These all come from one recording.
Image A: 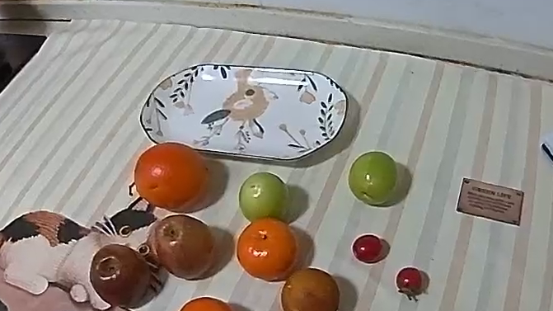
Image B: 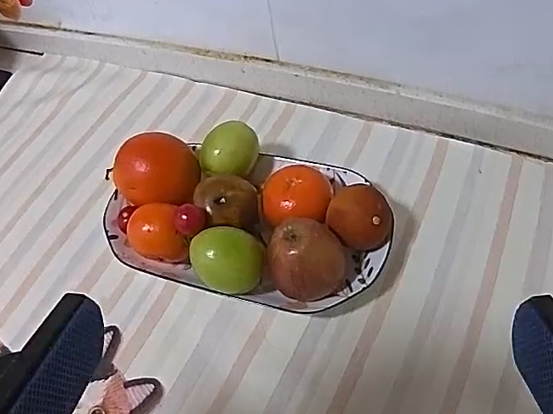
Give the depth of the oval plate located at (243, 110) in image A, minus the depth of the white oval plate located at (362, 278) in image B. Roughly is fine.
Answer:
0.25 m.
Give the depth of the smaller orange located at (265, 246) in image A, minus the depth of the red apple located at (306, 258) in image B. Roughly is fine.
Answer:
0.10 m.
